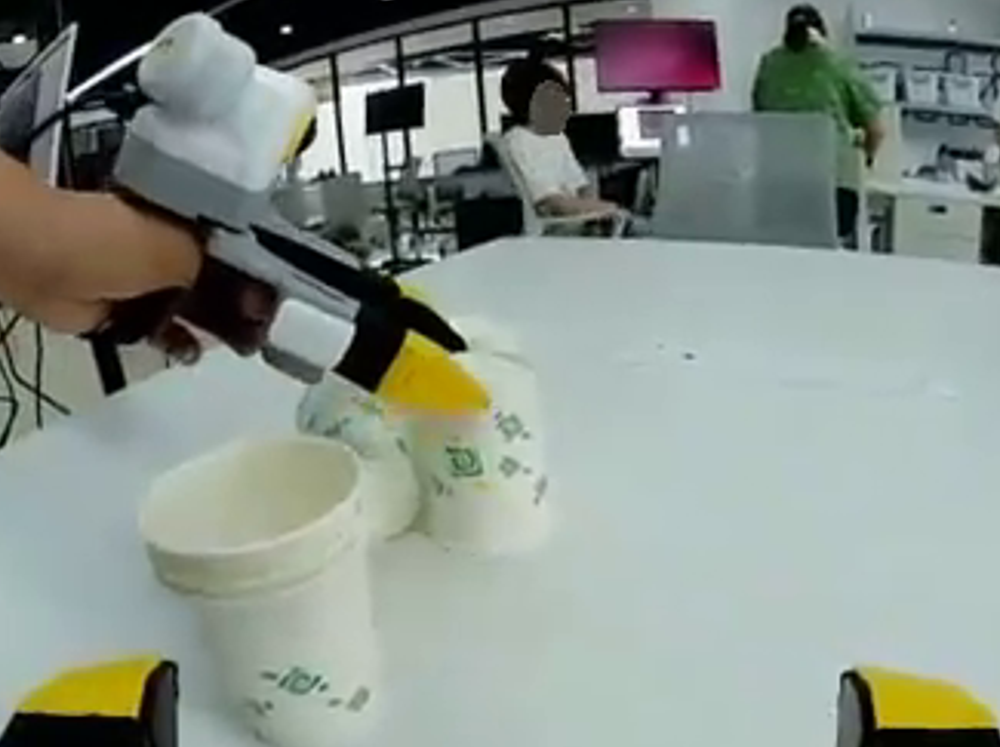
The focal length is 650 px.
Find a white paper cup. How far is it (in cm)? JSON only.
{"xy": [481, 462], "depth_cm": 29.2}
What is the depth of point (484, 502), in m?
0.298
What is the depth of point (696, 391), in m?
0.473
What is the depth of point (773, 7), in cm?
407.7
